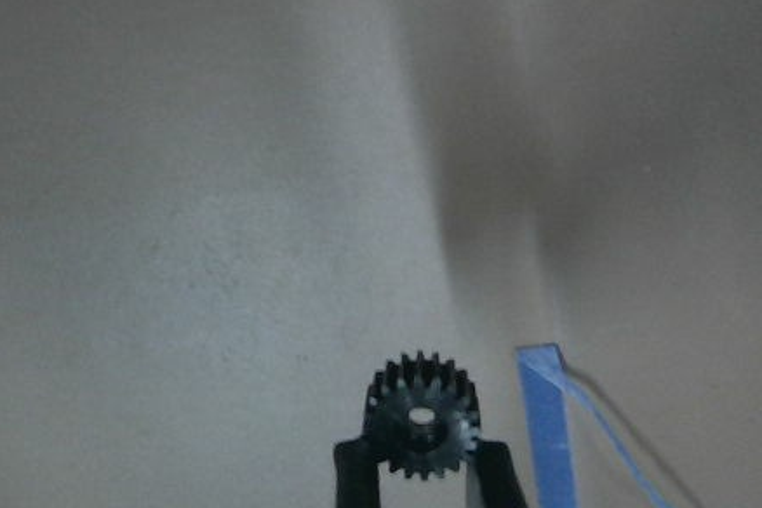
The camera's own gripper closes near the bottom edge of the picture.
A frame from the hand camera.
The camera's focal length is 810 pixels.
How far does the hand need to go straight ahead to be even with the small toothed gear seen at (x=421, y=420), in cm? 1.0
